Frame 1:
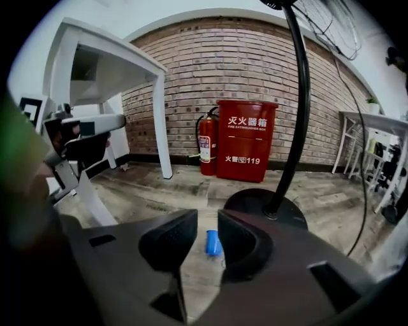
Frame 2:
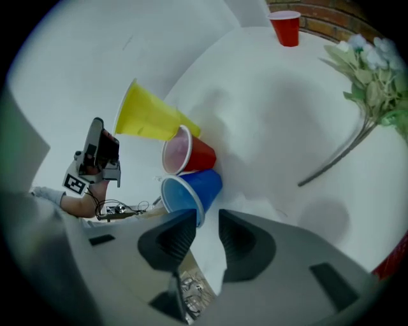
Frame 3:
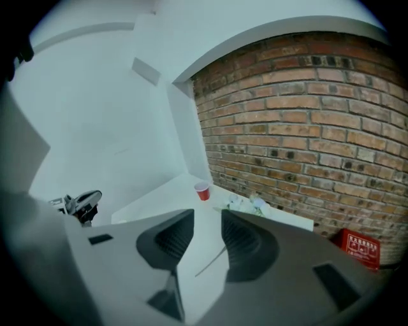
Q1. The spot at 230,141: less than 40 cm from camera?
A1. no

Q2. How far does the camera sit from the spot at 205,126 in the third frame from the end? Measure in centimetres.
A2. approx. 59.7 cm

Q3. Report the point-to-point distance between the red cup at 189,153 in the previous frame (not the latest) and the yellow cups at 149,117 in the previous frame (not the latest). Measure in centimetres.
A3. approx. 6.3 cm

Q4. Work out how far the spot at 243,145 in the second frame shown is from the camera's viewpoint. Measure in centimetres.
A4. approx. 15.0 cm

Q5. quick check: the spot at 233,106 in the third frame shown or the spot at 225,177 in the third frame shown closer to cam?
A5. the spot at 233,106 in the third frame shown

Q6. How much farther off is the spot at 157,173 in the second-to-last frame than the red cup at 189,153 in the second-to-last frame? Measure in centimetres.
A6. approx. 96.0 cm

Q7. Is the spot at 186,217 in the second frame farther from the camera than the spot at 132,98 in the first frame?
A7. no

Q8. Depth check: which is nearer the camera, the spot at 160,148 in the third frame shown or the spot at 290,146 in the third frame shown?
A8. the spot at 290,146 in the third frame shown

